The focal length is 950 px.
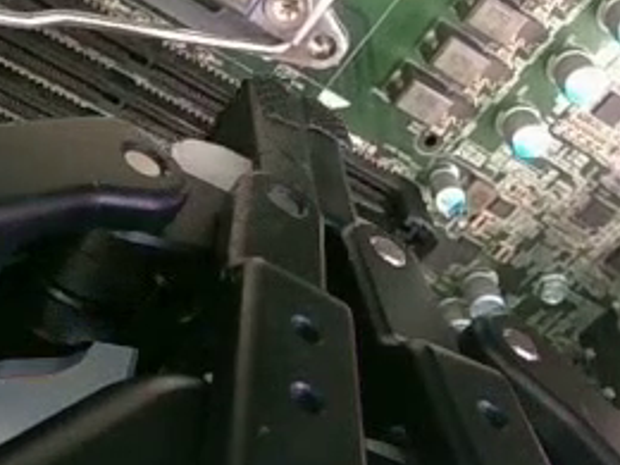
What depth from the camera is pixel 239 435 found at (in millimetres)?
75

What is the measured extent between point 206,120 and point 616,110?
0.271ft

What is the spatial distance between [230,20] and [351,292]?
77 millimetres

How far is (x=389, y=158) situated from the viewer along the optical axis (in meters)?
0.199

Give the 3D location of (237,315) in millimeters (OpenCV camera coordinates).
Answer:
(-7, 8, 91)

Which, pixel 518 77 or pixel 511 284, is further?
pixel 511 284

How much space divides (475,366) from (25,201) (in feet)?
0.166

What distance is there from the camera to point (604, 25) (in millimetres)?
184

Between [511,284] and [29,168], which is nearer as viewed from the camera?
[29,168]

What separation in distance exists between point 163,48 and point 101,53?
1.2 cm

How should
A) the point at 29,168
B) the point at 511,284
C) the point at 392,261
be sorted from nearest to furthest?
the point at 29,168, the point at 392,261, the point at 511,284

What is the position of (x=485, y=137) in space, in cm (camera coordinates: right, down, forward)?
(3.6, -2.0, 19.8)

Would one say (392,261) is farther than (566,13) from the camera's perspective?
No

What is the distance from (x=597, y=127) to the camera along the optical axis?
20.0 cm

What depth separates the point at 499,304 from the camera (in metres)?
0.216

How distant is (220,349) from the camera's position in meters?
0.090

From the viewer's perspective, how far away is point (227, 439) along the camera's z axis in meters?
0.075

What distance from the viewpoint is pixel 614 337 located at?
22.8 cm

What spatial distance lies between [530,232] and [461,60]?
0.052m

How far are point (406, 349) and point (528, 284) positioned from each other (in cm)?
12.6

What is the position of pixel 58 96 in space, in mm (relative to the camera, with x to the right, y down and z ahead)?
(-49, -26, 180)

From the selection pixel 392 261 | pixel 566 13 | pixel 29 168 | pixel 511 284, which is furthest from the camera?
pixel 511 284

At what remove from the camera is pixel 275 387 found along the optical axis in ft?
0.271
